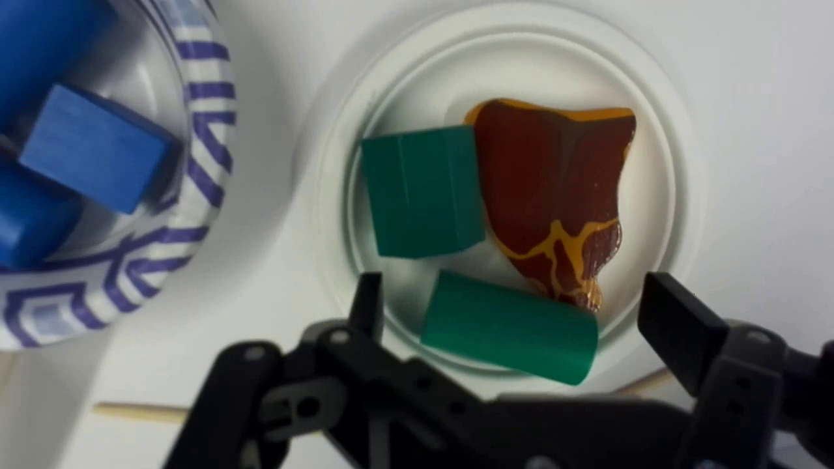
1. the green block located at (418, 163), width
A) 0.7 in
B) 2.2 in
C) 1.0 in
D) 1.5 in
D)
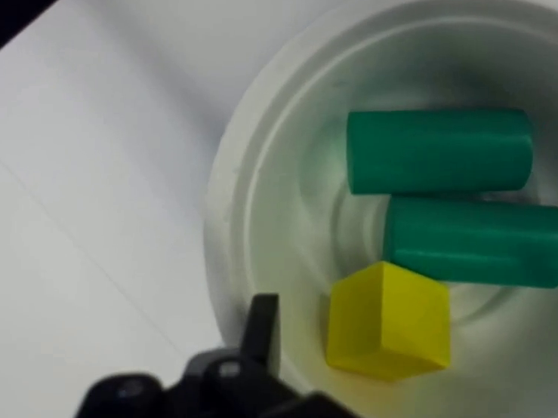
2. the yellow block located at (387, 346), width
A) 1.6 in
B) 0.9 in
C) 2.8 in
A)
